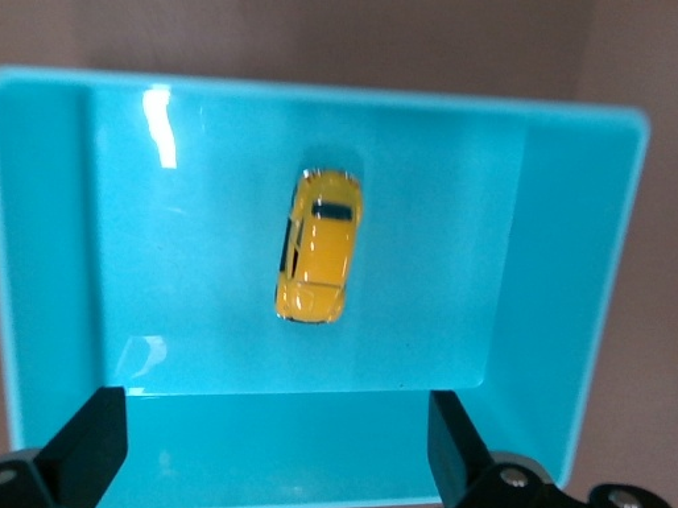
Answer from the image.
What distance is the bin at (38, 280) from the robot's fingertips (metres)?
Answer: About 0.147m
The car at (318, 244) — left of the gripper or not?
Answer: No
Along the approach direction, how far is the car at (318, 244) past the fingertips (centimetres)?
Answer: About 11.7cm
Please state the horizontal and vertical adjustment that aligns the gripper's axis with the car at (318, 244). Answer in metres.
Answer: 0.014m right and 0.031m up
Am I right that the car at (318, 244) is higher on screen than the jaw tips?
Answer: Yes
